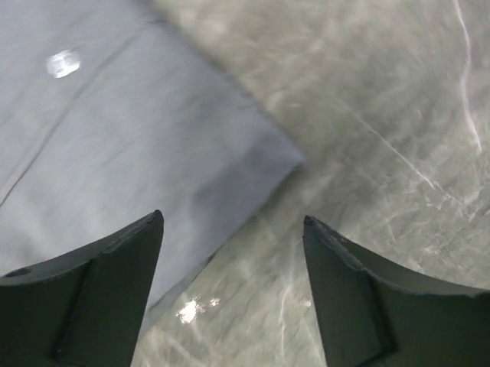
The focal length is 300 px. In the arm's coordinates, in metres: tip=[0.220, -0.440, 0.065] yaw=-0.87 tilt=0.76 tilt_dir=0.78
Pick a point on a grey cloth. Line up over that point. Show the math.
Grey cloth: pixel (145, 130)
Spot straight below the gripper: (241, 202)
Gap right in the picture ≈ -0.056 m
Gap up in the picture ≈ 0.046 m
Picture right, in the arm's axes = (cos(yaw), sin(yaw)) = (cos(-0.87), sin(-0.87)) = (0.645, -0.764)
Picture up, in the arm's axes = (-sin(yaw), cos(yaw)) = (0.764, 0.645)
Move = gap right * picture right + gap up * picture up = -0.056 * (0.645, -0.764) + 0.046 * (0.764, 0.645) = (-0.001, 0.072) m
Target = tip + move = (0.220, -0.440) + (-0.001, 0.072) = (0.219, -0.368) m
Distance to move = sqrt((-0.001)^2 + 0.072^2) = 0.072 m
Lined up before moving (within 0.02 m)? 0.072 >= 0.02, so no
